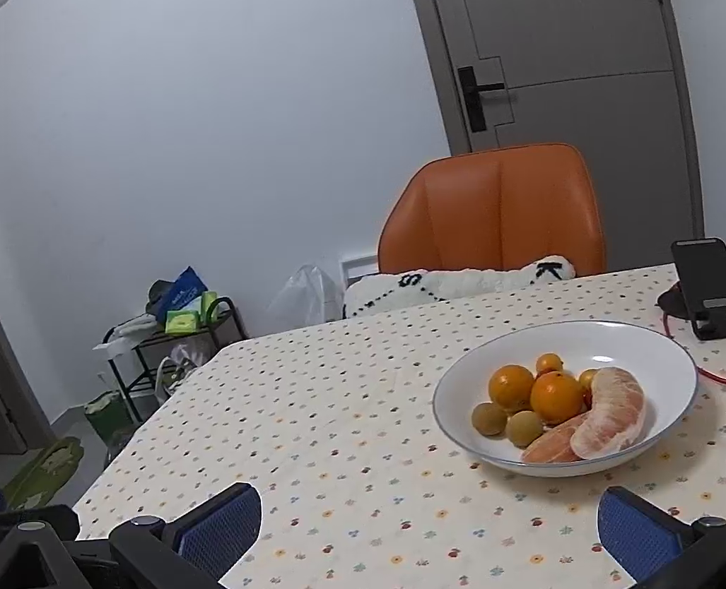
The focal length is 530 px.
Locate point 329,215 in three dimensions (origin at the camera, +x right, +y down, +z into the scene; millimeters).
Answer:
(-129, -301, 2005)

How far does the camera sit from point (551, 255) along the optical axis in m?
0.866

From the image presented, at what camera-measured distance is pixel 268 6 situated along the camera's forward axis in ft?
5.821

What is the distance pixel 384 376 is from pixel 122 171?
201.9 centimetres

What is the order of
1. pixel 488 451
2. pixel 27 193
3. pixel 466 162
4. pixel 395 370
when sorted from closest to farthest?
pixel 488 451
pixel 395 370
pixel 466 162
pixel 27 193

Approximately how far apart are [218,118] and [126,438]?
1339 millimetres

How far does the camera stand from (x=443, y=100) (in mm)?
1760

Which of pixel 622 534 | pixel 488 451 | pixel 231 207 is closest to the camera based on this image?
pixel 622 534

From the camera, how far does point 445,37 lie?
66.13 inches

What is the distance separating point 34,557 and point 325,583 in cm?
27.2

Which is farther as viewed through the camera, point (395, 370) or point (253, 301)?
point (253, 301)

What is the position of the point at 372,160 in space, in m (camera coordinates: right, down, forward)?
(0.026, -0.492, 1.901)

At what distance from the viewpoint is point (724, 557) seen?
6.1cm

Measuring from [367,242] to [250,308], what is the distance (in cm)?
58.8

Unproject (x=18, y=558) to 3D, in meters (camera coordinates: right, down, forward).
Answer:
(-0.060, 0.041, 0.067)

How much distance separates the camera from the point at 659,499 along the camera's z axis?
0.277m

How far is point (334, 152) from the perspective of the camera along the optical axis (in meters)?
1.920

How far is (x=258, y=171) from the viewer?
2.003 metres

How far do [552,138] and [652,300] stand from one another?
134.0cm

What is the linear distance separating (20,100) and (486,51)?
2187mm

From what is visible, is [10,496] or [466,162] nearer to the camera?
[466,162]

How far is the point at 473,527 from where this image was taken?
0.312 meters

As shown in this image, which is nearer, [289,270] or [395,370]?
[395,370]
